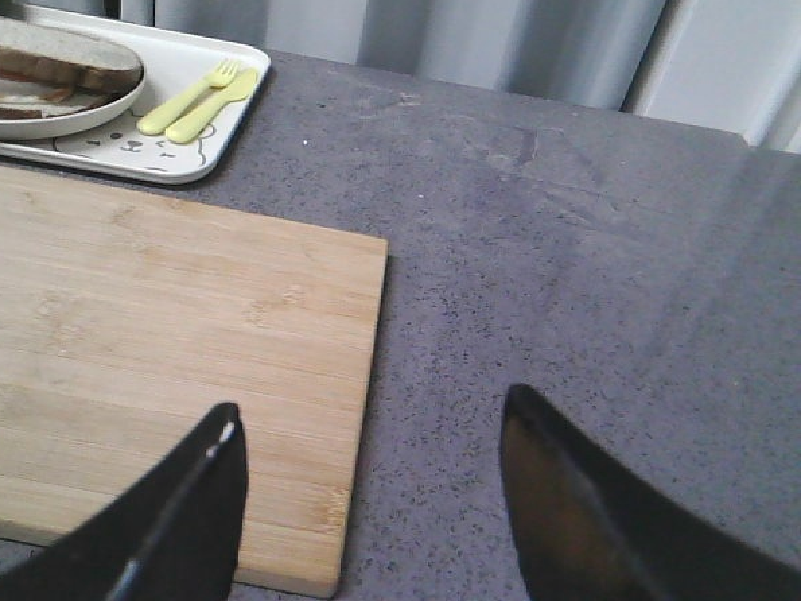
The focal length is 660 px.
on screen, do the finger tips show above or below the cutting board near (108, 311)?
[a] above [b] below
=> b
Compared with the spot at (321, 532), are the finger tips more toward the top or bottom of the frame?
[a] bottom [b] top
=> b
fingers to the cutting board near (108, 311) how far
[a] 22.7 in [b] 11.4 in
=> b
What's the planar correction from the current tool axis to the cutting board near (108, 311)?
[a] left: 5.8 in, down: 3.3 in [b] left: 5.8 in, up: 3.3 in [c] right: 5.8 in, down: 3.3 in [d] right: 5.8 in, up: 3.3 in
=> a
